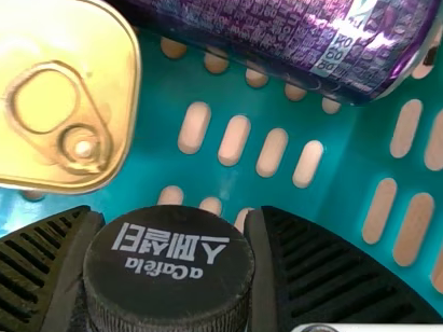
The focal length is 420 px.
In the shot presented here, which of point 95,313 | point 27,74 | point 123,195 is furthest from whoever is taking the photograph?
point 123,195

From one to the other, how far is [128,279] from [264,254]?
0.033 meters

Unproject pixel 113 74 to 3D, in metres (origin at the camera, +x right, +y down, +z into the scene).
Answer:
(-0.031, -0.026, 0.119)

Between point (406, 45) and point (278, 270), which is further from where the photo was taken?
point (406, 45)

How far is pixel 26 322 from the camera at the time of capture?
77mm

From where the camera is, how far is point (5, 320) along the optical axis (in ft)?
0.249

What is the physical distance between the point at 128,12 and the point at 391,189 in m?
0.112

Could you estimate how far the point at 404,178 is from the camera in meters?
0.156

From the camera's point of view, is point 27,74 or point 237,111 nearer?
point 27,74

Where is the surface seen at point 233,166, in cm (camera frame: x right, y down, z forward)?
(0.5, 0.0, 18.4)

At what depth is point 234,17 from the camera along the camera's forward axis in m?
0.122

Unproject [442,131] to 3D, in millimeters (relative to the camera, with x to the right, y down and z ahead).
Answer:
(75, -12, 147)

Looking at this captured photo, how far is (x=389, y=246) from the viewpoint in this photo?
0.153m

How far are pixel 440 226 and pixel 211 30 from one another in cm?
9.5

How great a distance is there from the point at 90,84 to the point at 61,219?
0.039 metres

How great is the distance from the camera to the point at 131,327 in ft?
0.279

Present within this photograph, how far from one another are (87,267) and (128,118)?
46mm

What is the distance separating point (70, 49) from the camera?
0.116m

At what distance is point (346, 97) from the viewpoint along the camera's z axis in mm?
144

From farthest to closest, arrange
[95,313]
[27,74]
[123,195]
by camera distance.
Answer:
[123,195] → [27,74] → [95,313]

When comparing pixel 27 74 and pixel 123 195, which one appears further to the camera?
pixel 123 195

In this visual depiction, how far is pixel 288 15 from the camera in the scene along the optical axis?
121mm
